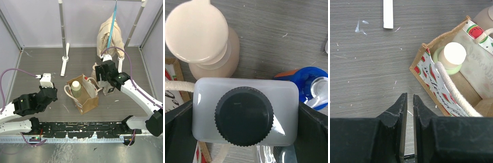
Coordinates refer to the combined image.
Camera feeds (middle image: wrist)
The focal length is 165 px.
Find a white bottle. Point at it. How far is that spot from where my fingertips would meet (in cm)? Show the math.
Where the fingertips would meet: pixel (245, 99), depth ≈ 14.9 cm
White bottle: pixel (244, 115), depth ≈ 9.7 cm
Forward = object depth - fingertip depth = 9.7 - 14.9 = -5.2 cm
Right of the fingertips ≈ 0.0 cm
Down from the fingertips ≈ 0.3 cm
Total distance = sqrt(forward^2 + right^2 + down^2) = sqrt((-5.2)^2 + 0.0^2 + 0.3^2) = 5.2 cm
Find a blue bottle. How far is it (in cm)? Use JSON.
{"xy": [312, 88], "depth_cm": 15.9}
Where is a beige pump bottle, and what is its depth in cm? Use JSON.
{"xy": [202, 32], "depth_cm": 12.3}
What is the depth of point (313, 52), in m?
0.338
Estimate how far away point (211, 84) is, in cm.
11.3
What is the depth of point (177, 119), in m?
0.094
